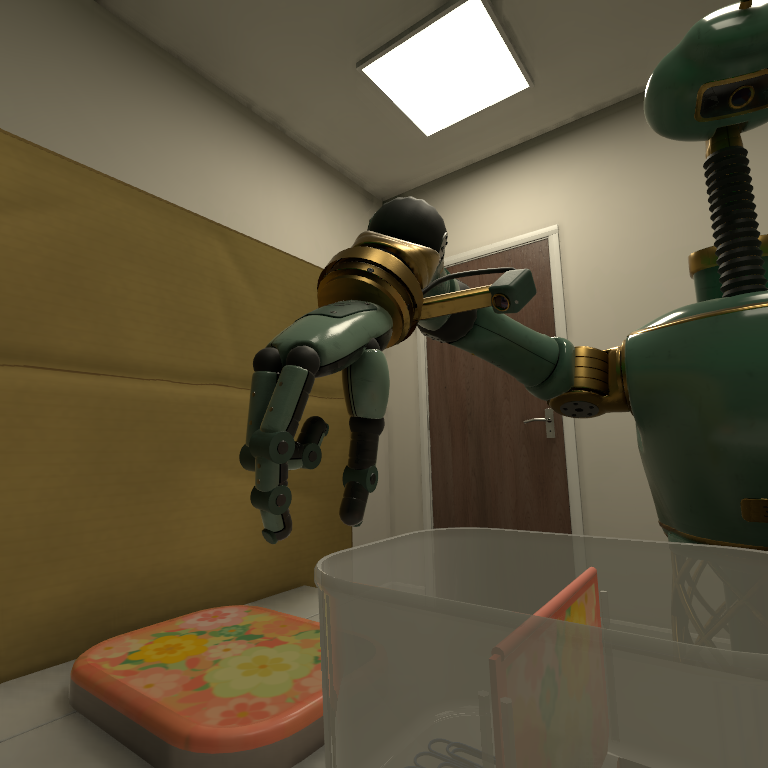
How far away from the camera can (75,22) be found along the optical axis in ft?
5.622

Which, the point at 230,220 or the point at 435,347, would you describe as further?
the point at 435,347

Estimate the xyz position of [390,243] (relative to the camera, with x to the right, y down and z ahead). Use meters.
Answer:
(0.004, -0.084, 0.279)

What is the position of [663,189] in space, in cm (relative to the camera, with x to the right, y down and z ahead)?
(131.4, -91.4, 219.4)

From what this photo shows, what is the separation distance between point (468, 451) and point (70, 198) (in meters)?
2.494

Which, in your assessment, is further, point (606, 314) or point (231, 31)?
point (606, 314)

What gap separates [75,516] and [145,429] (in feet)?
0.220

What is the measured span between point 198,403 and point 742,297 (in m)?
0.546

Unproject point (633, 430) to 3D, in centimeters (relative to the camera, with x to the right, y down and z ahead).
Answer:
(115.5, 21.5, 216.1)

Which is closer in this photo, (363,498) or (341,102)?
(363,498)

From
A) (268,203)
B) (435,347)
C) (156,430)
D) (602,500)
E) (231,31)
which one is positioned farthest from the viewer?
(435,347)

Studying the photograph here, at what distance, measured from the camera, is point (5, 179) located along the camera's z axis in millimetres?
275

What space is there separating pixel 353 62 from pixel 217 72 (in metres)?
0.622

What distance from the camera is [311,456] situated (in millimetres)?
218

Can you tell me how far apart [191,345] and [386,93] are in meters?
2.310

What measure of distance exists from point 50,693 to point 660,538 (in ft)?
7.692

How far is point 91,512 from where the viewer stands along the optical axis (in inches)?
11.50

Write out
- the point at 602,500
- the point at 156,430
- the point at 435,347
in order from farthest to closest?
the point at 435,347, the point at 602,500, the point at 156,430

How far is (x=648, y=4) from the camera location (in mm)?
1845

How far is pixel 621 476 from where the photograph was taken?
7.120 feet

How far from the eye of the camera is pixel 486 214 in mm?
2739

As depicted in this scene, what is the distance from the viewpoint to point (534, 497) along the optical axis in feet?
7.874

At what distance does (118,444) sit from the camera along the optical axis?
30.9 centimetres
